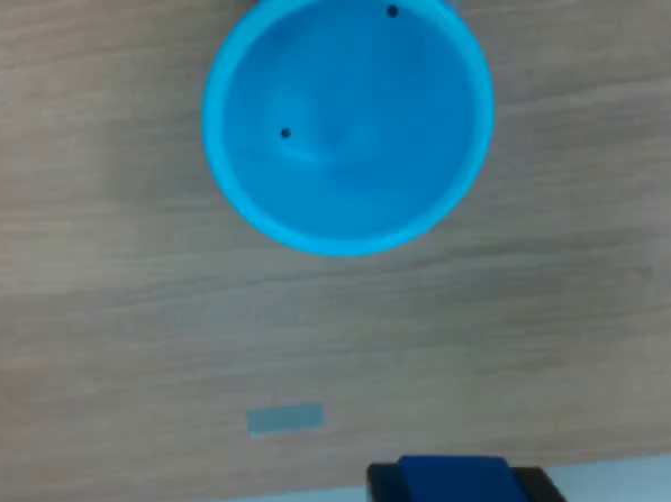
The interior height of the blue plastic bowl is 7 cm.
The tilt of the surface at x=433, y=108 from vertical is 7 deg.
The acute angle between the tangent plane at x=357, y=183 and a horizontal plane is 89 deg.
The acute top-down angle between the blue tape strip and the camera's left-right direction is 7 deg.
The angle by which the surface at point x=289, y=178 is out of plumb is 0 deg.
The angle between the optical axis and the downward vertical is 31 deg.
